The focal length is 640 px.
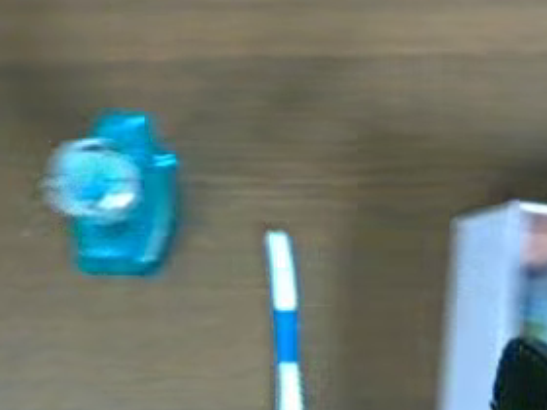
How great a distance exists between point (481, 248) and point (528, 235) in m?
0.033

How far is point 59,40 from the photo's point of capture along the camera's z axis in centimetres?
42.8

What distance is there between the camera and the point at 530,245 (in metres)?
0.344

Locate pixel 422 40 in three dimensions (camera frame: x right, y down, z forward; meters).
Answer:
(0.101, -0.113, 0.436)

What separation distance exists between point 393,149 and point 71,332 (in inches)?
9.48

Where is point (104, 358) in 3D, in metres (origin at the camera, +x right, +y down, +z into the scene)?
(-0.108, 0.097, 0.403)

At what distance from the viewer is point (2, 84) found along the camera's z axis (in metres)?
0.422

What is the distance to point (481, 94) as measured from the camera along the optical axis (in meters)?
0.433

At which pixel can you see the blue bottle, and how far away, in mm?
[110, 196], 247 mm

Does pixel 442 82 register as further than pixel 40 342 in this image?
Yes

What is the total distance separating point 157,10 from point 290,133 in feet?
0.422

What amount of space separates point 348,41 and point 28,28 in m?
0.226

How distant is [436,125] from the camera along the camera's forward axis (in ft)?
1.406

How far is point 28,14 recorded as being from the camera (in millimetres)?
430

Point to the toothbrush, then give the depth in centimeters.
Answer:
[282,366], 39.9 centimeters

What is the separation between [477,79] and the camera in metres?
0.434

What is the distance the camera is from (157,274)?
0.410 metres

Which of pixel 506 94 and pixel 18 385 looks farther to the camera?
pixel 506 94

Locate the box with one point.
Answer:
(481,383)

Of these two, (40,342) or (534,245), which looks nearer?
(534,245)
